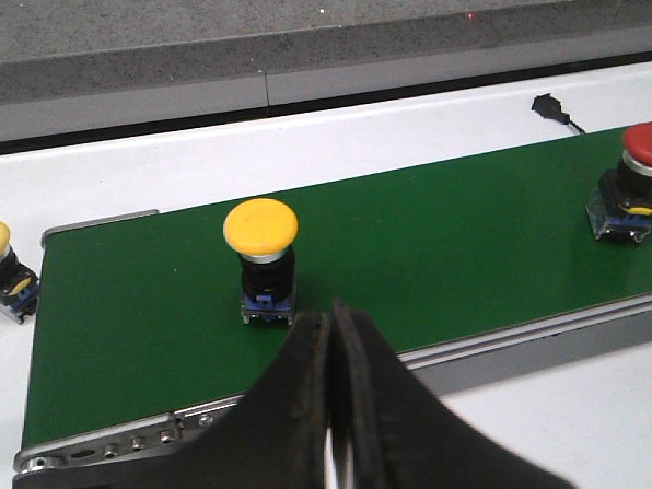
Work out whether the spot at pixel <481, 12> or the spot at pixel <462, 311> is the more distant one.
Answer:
spot at pixel <481, 12>
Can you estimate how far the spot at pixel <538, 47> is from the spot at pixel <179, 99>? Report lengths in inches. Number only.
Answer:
15.2
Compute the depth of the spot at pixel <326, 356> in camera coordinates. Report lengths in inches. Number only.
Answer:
4.0
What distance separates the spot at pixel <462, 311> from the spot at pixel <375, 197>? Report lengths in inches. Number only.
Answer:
4.2
